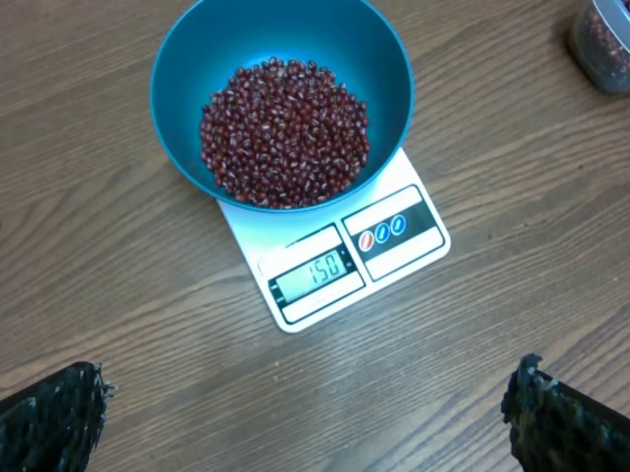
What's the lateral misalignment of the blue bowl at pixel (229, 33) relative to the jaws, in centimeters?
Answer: 6.1 left
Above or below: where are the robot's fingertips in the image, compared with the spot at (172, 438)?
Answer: above
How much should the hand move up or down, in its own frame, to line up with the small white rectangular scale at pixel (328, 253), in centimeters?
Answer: 8.6 down
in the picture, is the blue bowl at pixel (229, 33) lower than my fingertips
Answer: no
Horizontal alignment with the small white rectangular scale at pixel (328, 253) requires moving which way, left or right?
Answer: right
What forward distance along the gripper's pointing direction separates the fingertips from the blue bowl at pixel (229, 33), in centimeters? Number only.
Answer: 27.7
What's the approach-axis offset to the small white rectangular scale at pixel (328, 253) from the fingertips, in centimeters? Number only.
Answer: 22.4
